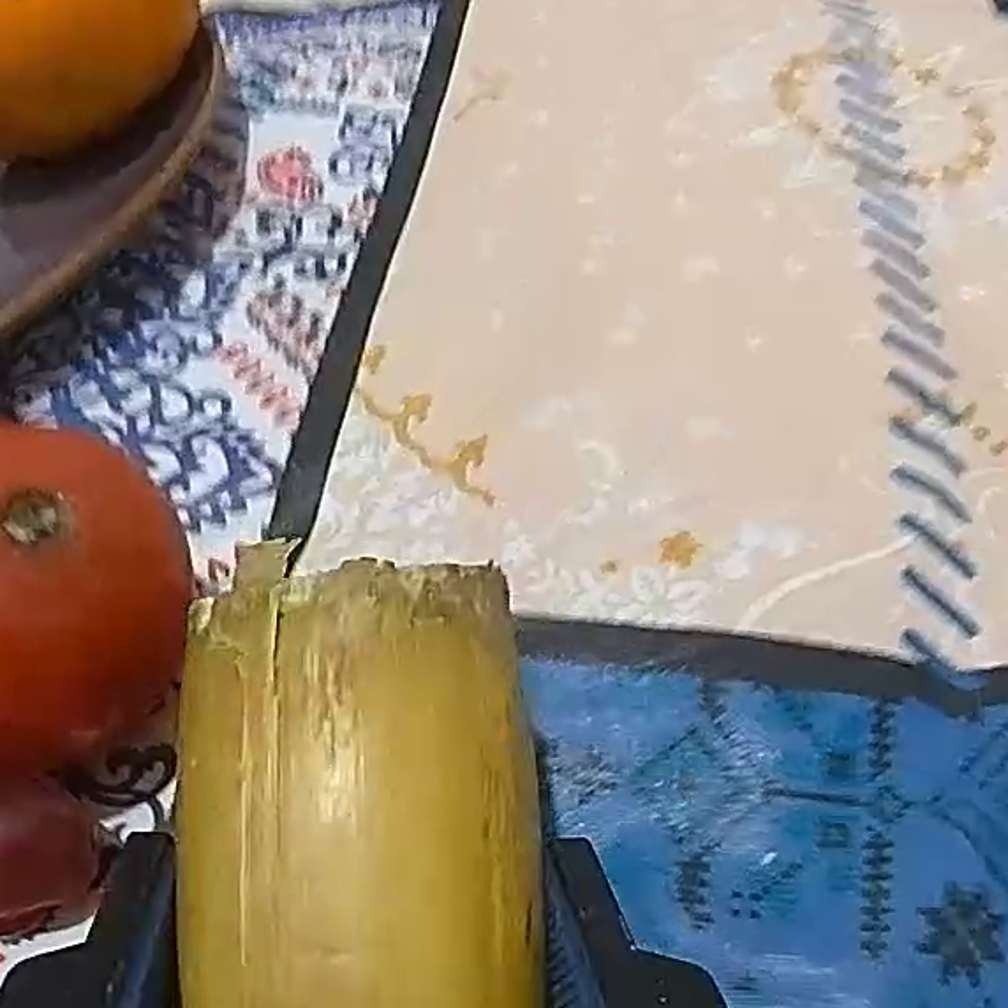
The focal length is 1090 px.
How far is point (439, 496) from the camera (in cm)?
17.4
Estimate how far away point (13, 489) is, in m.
0.135
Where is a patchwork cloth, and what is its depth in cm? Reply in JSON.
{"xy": [718, 208], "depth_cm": 20.1}
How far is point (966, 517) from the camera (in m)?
0.156
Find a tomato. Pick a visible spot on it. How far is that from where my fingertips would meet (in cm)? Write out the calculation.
Where the fingertips would meet: pixel (358, 908), depth ≈ 12.9 cm
Tomato: pixel (13, 566), depth ≈ 13.1 cm
Ahead = object depth − fingertip depth = 13.1 − 12.9 = 0.2 cm
Right of the fingertips ≈ -4.3 cm
Down from the fingertips ≈ -4.2 cm
Total distance = √(ahead² + right² + down²) = √(0.2² + (-4.3)² + (-4.2)²) = 6.0 cm
